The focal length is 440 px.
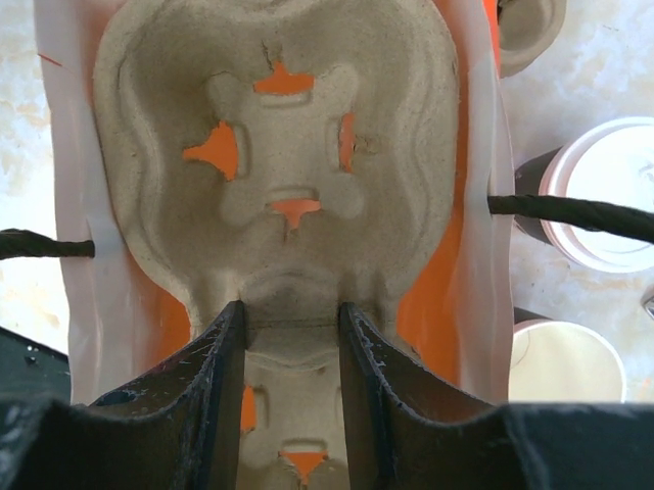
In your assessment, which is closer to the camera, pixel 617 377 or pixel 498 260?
pixel 498 260

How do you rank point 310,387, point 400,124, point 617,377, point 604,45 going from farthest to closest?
point 604,45, point 617,377, point 310,387, point 400,124

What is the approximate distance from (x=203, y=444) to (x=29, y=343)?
0.42 metres

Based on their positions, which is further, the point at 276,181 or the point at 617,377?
the point at 617,377

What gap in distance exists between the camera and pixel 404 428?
0.162ft

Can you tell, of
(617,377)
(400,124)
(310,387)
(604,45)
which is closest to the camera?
(400,124)

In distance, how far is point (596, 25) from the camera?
1.175ft

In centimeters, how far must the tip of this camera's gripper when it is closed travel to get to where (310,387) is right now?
3.2

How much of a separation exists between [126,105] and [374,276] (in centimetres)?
9.1

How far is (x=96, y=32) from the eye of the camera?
0.414 feet

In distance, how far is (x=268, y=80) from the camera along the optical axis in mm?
145

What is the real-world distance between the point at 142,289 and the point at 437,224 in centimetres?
10.0

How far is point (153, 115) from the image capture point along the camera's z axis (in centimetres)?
13.1

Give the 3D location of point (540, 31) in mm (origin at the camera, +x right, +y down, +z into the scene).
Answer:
(138, -139, 291)

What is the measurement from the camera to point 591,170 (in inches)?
9.93

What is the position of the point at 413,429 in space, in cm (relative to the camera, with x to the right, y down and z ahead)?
(0.9, 1.9, 4.5)

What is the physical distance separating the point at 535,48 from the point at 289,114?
0.720 feet

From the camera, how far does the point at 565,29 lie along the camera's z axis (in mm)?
359

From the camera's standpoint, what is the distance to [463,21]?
133 millimetres

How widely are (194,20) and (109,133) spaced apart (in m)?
0.04

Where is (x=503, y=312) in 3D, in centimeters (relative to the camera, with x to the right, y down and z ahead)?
(5.4, 2.1, 13.7)

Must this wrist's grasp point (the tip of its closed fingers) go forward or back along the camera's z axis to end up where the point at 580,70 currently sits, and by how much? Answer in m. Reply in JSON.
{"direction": "forward", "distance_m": 0.213}

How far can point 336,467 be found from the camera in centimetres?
16.8

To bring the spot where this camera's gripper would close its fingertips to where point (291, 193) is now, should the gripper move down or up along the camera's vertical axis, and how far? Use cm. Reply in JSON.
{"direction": "up", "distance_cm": 3.9}

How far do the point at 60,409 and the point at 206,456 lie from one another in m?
0.04

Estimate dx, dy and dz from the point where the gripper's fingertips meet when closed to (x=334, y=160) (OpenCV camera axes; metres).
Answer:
(0.013, -0.050, 0.002)

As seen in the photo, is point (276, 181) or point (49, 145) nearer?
point (276, 181)
